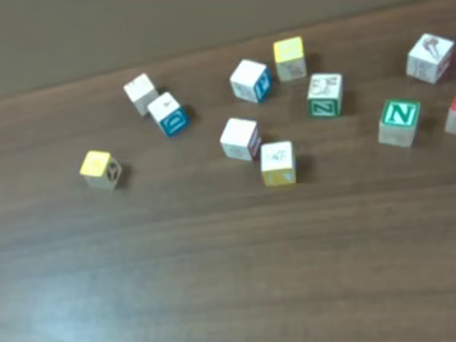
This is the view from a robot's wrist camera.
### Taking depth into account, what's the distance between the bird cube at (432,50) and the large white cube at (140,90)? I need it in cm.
30.9 cm

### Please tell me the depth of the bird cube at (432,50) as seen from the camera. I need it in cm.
44.3 cm

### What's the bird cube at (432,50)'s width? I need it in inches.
1.5 in

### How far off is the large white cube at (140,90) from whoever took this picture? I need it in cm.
54.0 cm

